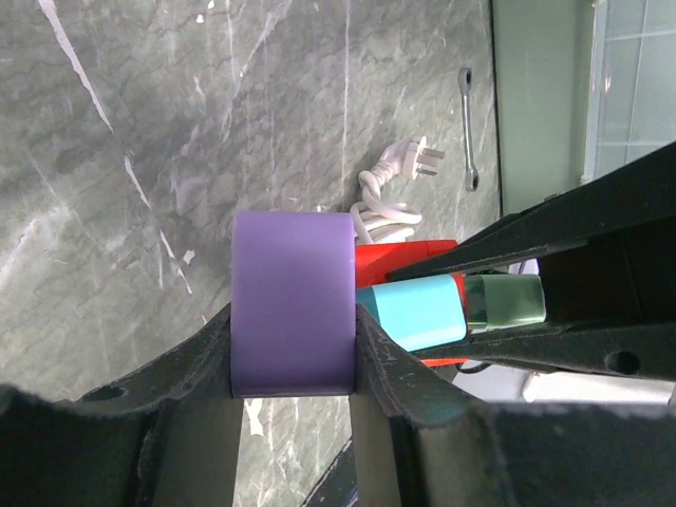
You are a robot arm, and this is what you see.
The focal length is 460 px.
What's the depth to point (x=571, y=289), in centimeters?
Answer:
Its depth is about 19.5 centimeters.
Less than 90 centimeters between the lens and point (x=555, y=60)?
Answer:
yep
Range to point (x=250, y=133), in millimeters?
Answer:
About 267 millimeters from the camera.
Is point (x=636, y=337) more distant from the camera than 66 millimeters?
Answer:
yep
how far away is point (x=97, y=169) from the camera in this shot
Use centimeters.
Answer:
20.0 centimeters.
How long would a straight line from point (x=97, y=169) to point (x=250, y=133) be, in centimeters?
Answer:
It comes to 9.4 centimeters.
